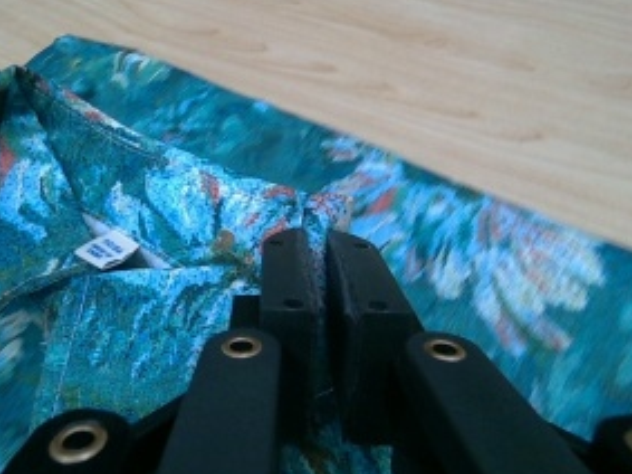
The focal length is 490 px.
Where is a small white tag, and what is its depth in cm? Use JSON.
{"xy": [106, 251], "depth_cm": 13.5}
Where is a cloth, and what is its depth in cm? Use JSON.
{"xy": [135, 150], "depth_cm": 16.4}
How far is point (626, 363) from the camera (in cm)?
15.2
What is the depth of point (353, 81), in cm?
27.9
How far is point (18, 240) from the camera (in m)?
0.151
